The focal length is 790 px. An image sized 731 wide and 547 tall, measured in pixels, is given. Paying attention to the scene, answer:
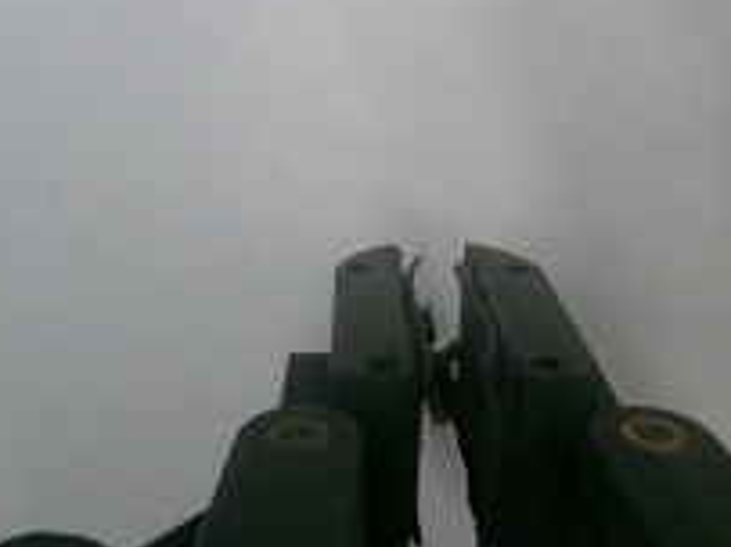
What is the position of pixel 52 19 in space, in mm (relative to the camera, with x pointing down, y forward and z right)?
(-43, 132, -52)

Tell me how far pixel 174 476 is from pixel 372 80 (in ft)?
0.239

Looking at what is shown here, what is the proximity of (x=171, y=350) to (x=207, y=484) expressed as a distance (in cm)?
2.3

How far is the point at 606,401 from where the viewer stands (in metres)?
0.078

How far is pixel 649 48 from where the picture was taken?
0.120 meters

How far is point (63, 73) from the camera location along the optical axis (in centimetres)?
13.2

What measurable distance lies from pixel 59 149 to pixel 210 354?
0.043 metres

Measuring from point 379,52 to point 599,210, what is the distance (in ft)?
0.140

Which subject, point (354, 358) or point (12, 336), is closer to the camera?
point (354, 358)

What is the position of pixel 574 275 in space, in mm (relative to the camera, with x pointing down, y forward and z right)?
(0, 122, 33)

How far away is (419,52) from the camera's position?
0.125m

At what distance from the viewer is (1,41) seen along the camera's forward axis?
0.437ft

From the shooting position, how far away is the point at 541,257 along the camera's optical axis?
123 mm

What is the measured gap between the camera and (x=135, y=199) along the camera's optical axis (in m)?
0.131

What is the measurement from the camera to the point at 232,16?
12.8cm

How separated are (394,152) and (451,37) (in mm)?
20

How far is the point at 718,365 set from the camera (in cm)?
12.0

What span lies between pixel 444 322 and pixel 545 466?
33 millimetres

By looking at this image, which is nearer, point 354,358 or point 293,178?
point 354,358

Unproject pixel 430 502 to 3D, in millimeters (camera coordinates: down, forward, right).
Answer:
(36, 124, 10)
